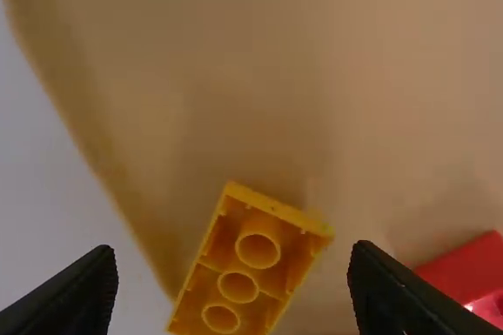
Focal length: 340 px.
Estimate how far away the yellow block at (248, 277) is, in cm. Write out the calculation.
Actual size ~ 3.1 cm
Edge pixels: (197, 255), (291, 296)
Size in pixels = sqrt((291 - 197)**2 + (296 - 255)**2) = 103 px
Distance = focal length * actual size / size in pixels = 340 * 3.1 / 103 = 10.2 cm
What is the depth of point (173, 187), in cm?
12.7
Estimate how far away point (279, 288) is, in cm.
10.4
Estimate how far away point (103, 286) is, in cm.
8.5
